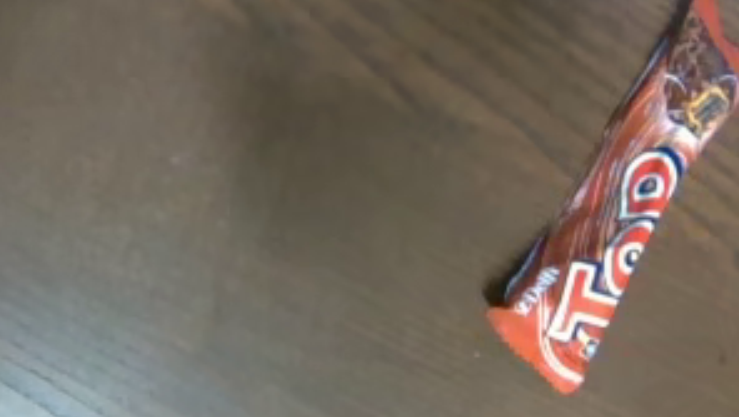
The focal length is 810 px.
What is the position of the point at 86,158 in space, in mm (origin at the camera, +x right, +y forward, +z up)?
(-115, 323, 20)

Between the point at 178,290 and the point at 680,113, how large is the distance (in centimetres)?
22.3

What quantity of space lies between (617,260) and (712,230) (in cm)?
7.2

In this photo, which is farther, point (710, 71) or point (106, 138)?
point (710, 71)

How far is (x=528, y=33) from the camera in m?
0.37

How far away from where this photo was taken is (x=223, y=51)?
0.34m

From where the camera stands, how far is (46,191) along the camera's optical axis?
31.8 centimetres

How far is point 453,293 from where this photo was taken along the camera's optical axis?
0.35 meters

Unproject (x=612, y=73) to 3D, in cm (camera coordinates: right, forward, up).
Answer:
(10.7, 37.6, 5.9)

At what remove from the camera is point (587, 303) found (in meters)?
0.33

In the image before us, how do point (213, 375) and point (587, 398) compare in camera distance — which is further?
point (587, 398)

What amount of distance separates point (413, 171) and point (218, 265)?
9.2 cm

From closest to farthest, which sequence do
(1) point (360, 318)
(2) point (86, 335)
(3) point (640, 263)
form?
(2) point (86, 335)
(1) point (360, 318)
(3) point (640, 263)

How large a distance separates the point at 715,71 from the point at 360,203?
171 millimetres

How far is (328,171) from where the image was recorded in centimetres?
34.4

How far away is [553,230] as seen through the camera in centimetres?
36.0

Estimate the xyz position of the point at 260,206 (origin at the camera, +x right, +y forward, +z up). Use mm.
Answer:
(-46, 336, 1)

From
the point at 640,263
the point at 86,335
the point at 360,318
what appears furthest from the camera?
the point at 640,263

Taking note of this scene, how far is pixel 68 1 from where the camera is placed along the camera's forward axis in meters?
0.33

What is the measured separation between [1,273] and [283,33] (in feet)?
0.49

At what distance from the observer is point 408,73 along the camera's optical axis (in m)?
0.35

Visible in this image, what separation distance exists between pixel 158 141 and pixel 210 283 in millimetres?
62

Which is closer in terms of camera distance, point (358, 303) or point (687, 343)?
point (358, 303)
